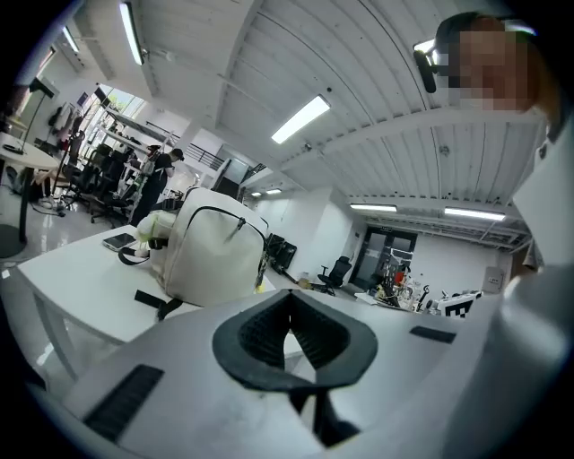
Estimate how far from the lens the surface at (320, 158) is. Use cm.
268.5 cm
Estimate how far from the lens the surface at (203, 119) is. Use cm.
234.7 cm
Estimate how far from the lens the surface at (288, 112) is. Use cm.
183.3 cm
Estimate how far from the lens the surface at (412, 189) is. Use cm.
216.3 cm
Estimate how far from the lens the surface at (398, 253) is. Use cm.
374.0 cm
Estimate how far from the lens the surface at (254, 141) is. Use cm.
301.1 cm
